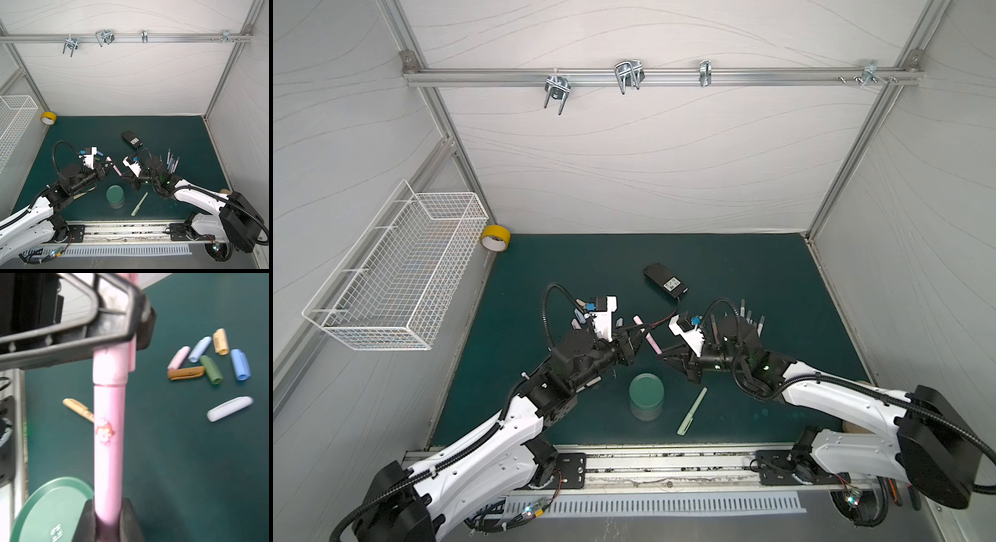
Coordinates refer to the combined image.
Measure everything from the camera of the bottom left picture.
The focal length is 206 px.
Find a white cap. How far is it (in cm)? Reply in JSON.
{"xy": [229, 408], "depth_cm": 28.1}
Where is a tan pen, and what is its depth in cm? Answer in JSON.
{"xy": [78, 408], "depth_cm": 36.9}
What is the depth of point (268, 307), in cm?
39.4
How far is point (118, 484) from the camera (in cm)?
7.4
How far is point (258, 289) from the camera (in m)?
0.440
